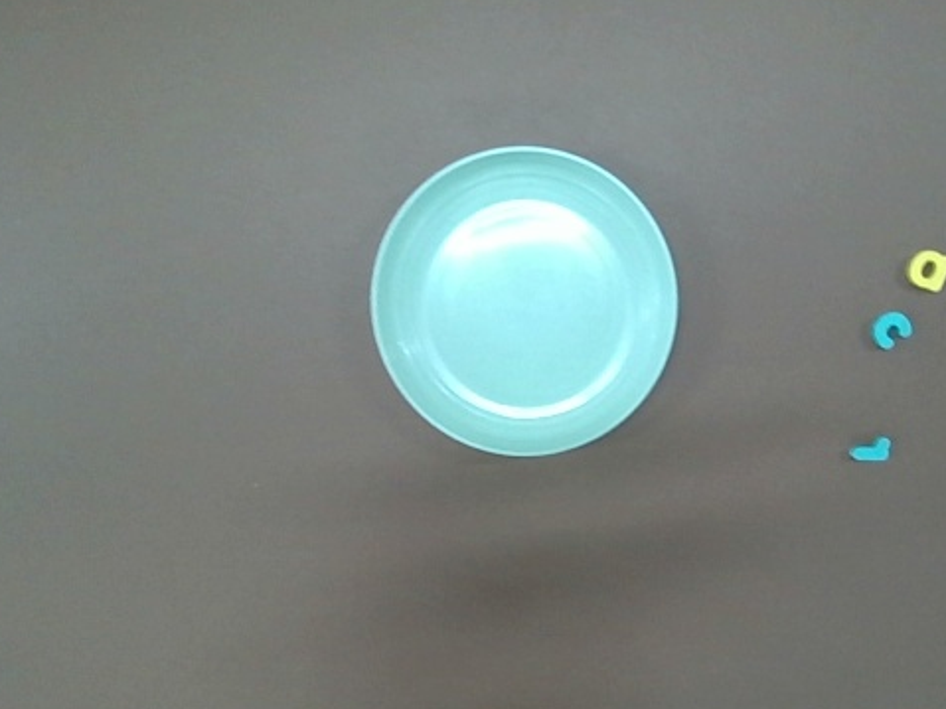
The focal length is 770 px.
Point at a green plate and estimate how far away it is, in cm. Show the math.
Position in the image: (524, 275)
Edges: (524, 147), (524, 455)
Size in pixels = 455 - 147 = 308 px
Actual size ≈ 19.7 cm
Distance from the camera = focal length · actual size / size in pixels = 770 · 19.7 / 308 = 49.2 cm
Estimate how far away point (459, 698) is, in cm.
58.0
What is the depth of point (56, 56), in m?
0.485
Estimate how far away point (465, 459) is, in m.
0.541
